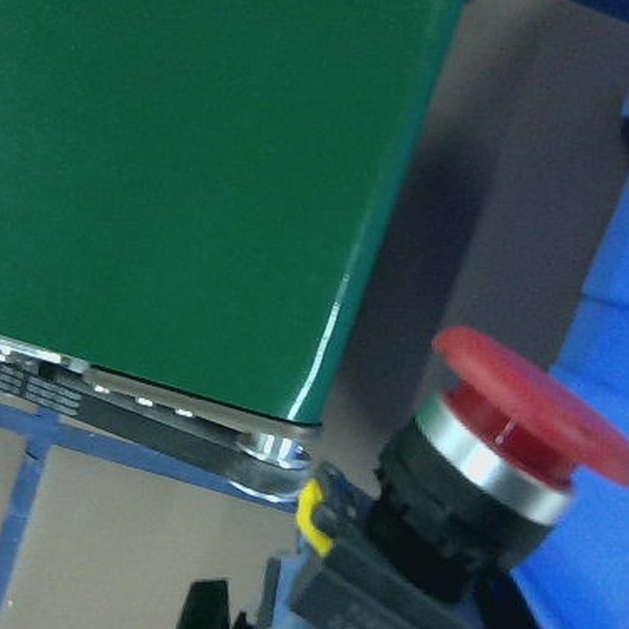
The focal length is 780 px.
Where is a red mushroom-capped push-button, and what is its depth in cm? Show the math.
Location: (547, 434)
Endpoints: (439, 353), (616, 482)
Span in the image = √((616 − 439)² + (482 − 353)²) = 219 px
Actual span ≈ 3.9 cm
Depth = focal length × actual span / span in the image = 780 × 3.9 / 219 = 13.9 cm
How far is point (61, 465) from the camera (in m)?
0.327
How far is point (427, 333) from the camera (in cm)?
32.8
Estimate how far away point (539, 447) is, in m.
0.135
